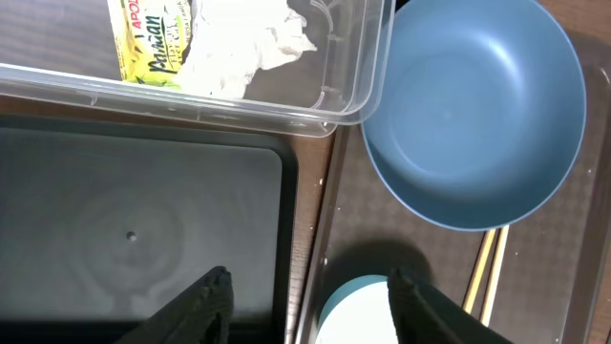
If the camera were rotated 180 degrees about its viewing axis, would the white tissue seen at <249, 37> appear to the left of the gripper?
no
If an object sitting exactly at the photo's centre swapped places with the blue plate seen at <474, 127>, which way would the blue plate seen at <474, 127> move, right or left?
left
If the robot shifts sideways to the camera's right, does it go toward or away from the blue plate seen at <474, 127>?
toward
